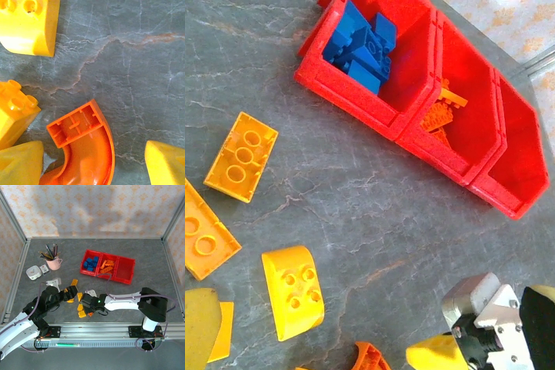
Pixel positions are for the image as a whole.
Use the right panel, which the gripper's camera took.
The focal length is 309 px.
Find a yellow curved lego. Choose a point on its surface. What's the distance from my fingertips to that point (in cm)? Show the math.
Where the fingertips would meet: pixel (368, 302), depth ≈ 9.4 cm
Yellow curved lego: pixel (294, 291), depth ≈ 21.5 cm
Ahead = object depth - fingertip depth = 21.5 - 9.4 = 12.1 cm
Right of the fingertips ≈ -5.0 cm
Down from the fingertips ≈ 3.7 cm
Distance = √(ahead² + right² + down²) = √(12.1² + (-5.0)² + 3.7²) = 13.6 cm
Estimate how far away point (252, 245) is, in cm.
22.7
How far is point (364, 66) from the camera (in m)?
0.324
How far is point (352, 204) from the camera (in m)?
0.298
